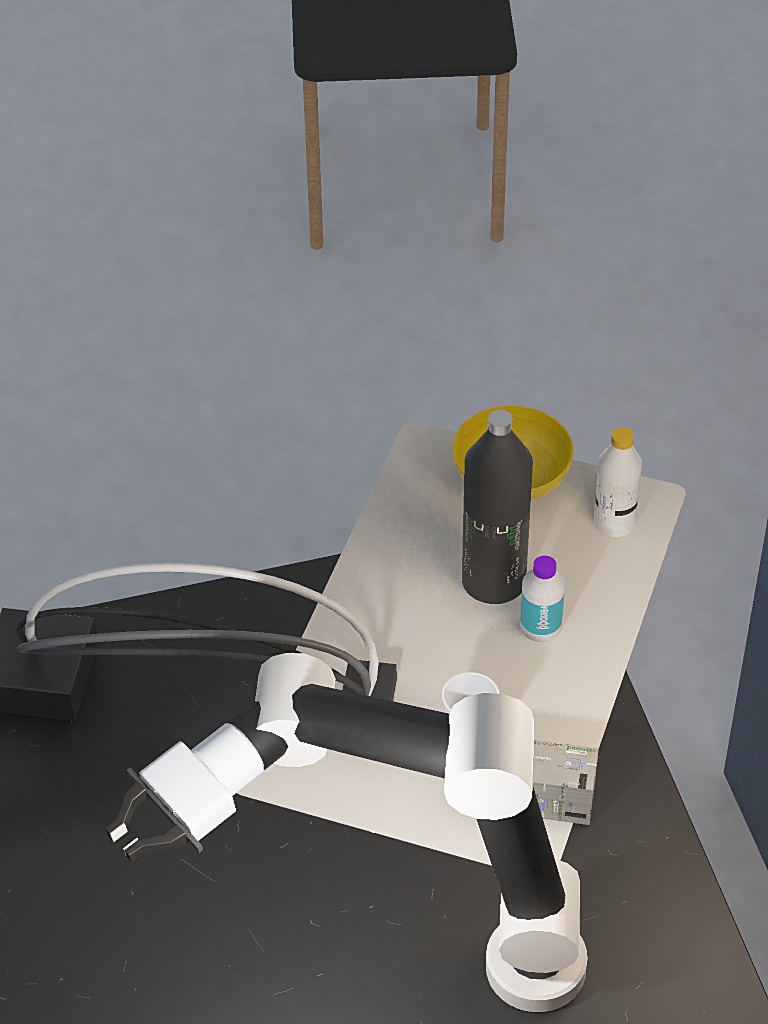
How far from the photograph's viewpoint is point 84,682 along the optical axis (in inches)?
113.86

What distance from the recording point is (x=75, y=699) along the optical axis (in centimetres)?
285.3

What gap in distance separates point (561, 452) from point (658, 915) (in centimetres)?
74.6

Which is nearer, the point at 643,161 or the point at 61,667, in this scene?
the point at 61,667

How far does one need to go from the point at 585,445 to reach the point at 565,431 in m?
1.146

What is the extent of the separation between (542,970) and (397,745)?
0.353 metres

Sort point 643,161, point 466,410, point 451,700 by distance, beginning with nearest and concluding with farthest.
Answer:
point 451,700 → point 466,410 → point 643,161

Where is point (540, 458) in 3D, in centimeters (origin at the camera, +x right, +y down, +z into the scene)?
(22.3, -7.6, 315.9)

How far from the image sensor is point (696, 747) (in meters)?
3.773

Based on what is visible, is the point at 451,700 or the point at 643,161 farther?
the point at 643,161

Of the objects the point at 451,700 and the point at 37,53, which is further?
the point at 37,53

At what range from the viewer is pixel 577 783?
2.697 meters

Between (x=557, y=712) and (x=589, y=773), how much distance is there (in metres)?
0.171

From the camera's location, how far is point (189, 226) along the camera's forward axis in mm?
4711

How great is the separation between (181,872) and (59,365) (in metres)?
1.912

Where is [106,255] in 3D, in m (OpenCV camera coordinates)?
(-0.583, -0.539, 4.650)

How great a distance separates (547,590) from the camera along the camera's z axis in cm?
287.6

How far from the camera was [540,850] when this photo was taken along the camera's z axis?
7.852 ft

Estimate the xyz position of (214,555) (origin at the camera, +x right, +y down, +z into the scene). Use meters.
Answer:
(-0.312, 0.080, 4.080)

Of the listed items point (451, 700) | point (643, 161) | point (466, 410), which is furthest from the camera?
point (643, 161)

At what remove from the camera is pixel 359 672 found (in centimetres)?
280.0

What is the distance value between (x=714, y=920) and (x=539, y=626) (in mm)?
472

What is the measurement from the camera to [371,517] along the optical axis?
309.9 cm
